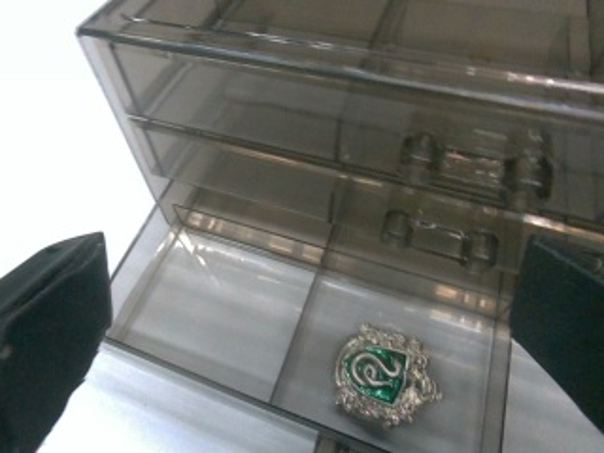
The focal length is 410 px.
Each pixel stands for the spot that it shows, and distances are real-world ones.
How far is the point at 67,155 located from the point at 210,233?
0.363ft

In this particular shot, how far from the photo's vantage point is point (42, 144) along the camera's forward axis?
0.784 ft

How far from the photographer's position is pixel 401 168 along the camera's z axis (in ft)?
0.36

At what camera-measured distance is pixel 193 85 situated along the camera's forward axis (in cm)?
12.4

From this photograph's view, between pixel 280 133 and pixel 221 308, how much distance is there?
8.8cm

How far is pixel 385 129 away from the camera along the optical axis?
11.3 cm

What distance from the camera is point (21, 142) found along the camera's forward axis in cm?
24.0

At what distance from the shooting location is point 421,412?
0.513 ft

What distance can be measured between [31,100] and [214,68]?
218 mm

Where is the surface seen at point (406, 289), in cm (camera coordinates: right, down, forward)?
(4.5, 2.8, 18.3)

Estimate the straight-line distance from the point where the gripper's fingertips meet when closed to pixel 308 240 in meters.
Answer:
0.07

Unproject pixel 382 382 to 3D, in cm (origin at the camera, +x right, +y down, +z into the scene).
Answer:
(3.0, 5.8, 15.6)

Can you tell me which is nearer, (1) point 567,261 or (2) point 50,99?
(1) point 567,261

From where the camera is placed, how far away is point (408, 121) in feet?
0.36

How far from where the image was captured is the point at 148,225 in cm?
20.3

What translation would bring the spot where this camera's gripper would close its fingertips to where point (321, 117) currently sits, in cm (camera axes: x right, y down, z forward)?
(0.6, -3.7, 0.5)

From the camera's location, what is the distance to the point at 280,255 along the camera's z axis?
0.19 metres

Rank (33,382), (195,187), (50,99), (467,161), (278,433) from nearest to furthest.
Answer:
(33,382) → (467,161) → (278,433) → (195,187) → (50,99)

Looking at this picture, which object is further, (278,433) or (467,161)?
(278,433)

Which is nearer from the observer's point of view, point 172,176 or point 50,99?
point 172,176

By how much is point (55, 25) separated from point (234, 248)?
10.50 inches

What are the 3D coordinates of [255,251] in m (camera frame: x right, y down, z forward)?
(-0.022, 0.012, 0.194)

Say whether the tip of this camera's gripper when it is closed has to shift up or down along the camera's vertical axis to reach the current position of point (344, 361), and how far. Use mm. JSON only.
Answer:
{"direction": "down", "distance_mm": 47}

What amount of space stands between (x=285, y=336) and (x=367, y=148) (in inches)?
3.54

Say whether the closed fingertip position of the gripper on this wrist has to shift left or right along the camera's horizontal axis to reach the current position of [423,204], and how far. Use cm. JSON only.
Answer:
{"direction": "right", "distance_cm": 3.8}

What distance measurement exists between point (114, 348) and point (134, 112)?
9.7 cm

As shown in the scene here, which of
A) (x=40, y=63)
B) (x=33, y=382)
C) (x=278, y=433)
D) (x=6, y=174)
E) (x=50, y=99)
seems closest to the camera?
(x=33, y=382)
